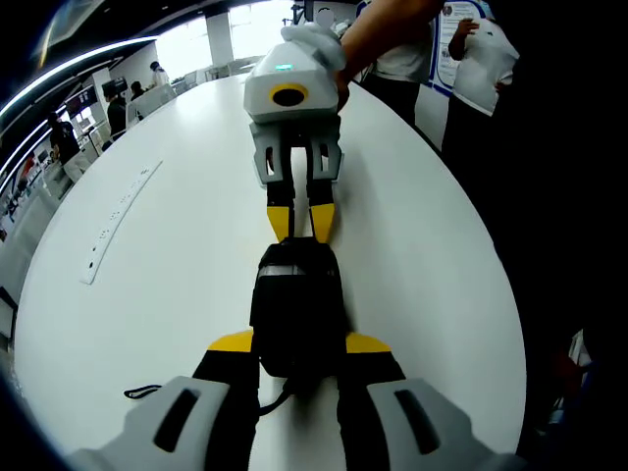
How far away does the spot at (255,87) sit from the point where this was shot? Answer in a sentence.
It's about 11.0 centimeters away.
Measure the spot at (255,87) to the case seen at (298,303), straight line. Tell me briefly.
Somewhere around 13.6 centimeters.
the depth at the case seen at (298,303)? Answer in a sentence.
The camera is 8.7 centimeters from the case seen at (298,303).
